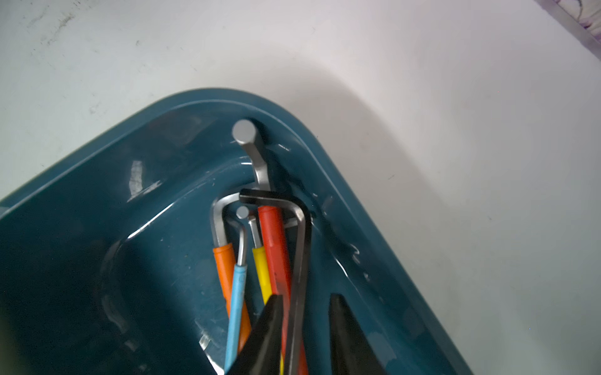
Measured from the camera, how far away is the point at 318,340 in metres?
0.141

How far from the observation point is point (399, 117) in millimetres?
159

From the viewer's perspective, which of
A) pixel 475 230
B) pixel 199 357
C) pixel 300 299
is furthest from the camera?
pixel 475 230

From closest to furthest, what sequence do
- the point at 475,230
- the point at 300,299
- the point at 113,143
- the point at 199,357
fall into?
the point at 113,143 < the point at 300,299 < the point at 199,357 < the point at 475,230

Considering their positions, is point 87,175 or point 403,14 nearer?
point 87,175

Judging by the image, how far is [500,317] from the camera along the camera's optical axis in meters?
0.153

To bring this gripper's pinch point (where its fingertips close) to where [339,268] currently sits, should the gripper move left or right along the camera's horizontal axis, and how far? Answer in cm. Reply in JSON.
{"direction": "right", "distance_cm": 2.6}

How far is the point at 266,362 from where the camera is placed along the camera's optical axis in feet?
0.231

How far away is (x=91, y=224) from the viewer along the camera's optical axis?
11.2 cm

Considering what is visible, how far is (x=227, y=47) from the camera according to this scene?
15.4 centimetres

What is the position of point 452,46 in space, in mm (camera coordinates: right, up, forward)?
(120, 103, 167)

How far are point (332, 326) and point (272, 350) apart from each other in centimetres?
2.3

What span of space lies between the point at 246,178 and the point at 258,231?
0.119ft

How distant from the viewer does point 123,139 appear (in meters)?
0.086

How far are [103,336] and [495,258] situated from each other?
260 millimetres

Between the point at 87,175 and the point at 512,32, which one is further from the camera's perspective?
the point at 512,32

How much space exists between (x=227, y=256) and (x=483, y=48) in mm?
242

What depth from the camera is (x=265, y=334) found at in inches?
2.98

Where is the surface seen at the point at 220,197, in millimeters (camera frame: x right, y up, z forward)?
(-54, -7, 142)

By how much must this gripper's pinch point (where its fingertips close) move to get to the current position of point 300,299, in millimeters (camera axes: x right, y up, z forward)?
(-1, -7, 20)

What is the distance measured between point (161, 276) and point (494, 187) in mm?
245

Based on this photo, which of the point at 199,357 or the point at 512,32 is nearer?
the point at 199,357

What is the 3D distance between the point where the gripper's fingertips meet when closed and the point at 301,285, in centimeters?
2.0

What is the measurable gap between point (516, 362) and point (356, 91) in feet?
0.709

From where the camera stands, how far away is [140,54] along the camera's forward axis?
0.151 metres

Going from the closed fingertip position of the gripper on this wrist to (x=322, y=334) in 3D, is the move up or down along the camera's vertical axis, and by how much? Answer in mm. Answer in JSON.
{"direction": "down", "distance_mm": 42}

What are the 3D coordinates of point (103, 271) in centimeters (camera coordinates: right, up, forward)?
(-11.9, -4.8, 12.7)
